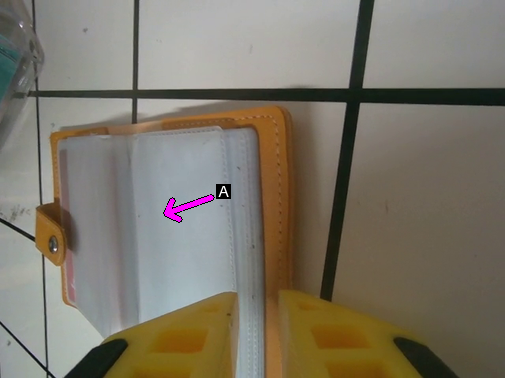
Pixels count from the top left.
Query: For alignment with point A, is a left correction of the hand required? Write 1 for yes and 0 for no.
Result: 1
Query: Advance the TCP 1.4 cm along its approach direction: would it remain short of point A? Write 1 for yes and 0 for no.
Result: 1
